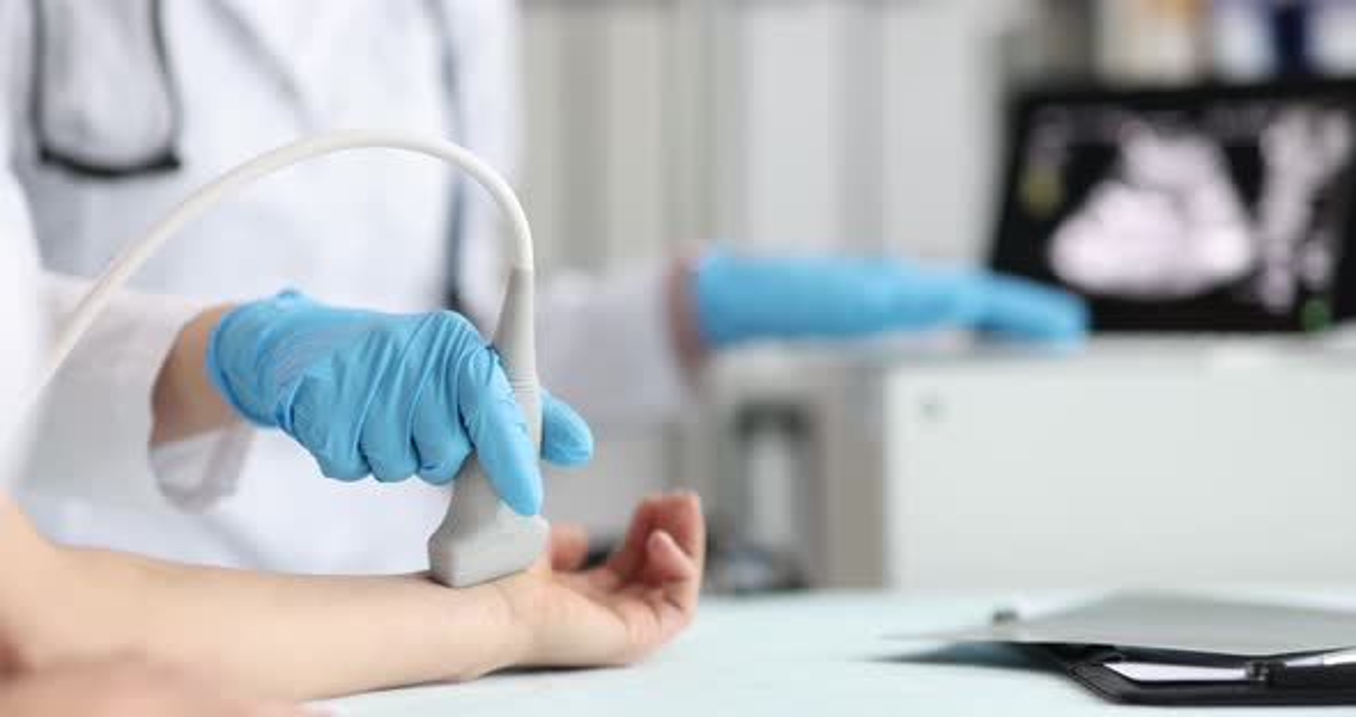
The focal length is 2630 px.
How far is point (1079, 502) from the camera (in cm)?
141.7
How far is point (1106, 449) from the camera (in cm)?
141.9
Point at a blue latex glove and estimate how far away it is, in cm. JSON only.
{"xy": [867, 299], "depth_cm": 147.3}
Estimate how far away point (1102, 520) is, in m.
1.42
